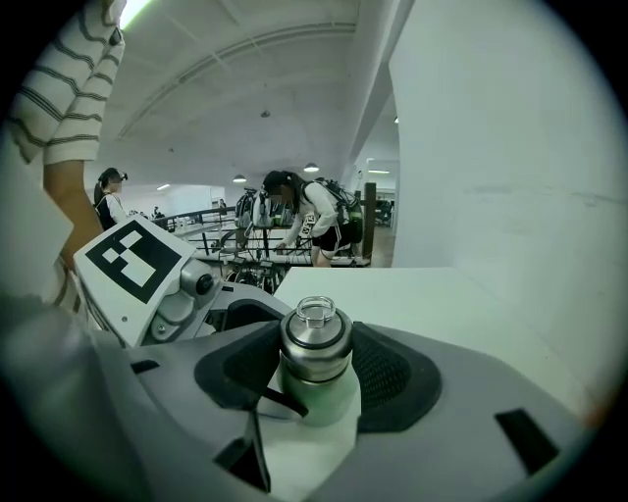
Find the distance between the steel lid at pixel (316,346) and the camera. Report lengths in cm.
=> Roughly 8.0 centimeters from the viewpoint.
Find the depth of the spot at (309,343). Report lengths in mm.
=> 81 millimeters from the camera.
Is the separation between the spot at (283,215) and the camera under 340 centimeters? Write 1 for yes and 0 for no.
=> 1
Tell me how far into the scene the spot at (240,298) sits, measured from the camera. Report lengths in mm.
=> About 136 millimeters from the camera.
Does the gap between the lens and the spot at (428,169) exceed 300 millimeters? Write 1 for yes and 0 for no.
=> 1
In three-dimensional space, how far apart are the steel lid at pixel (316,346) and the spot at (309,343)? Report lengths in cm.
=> They're about 0.4 centimeters apart.
